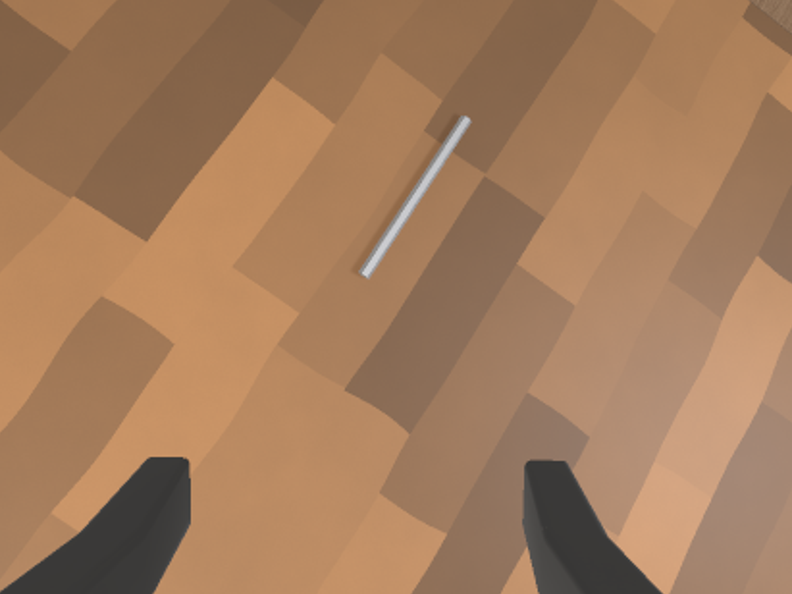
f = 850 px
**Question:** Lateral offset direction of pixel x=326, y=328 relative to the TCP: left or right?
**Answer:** Left

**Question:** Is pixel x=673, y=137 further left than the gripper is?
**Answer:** No

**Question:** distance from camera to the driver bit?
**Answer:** 35.7 centimetres

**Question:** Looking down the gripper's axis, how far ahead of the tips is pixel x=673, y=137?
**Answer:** 26.4 centimetres

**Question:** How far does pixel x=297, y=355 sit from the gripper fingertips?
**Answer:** 19.9 centimetres

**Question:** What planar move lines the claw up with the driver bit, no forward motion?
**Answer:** Right: 0.8 centimetres, up: 2.0 centimetres

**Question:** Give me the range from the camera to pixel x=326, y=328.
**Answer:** 34.2 centimetres

